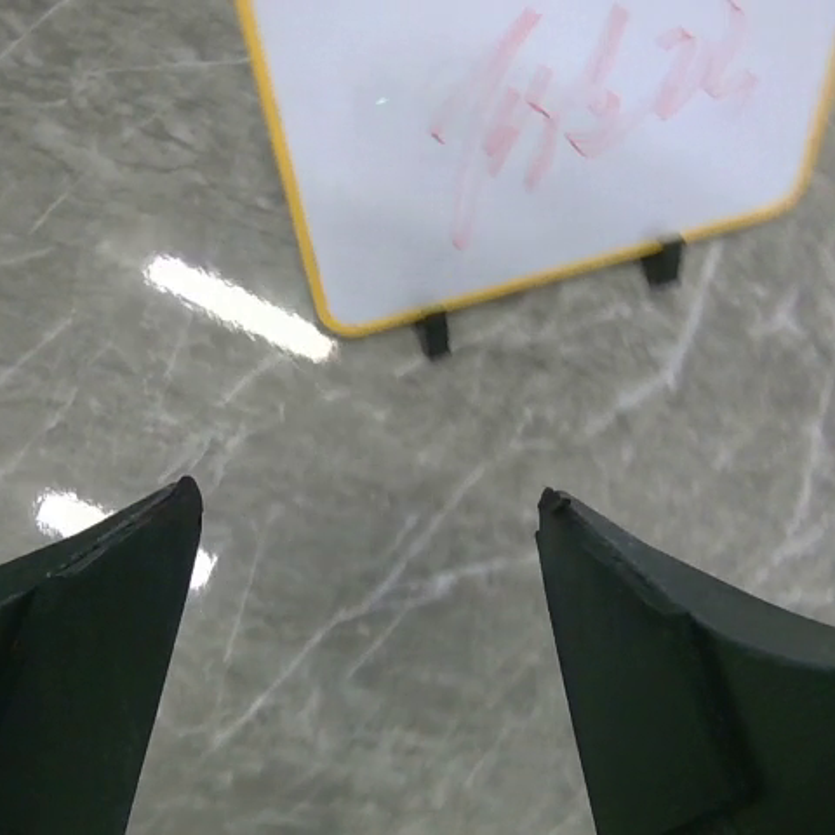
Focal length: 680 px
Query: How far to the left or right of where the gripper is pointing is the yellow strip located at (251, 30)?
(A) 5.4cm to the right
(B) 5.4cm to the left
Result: B
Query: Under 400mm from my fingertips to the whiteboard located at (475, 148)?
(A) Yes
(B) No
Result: A
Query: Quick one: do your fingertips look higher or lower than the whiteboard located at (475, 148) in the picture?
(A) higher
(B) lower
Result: B
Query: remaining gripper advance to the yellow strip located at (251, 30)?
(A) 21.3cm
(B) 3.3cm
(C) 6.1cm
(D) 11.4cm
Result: A
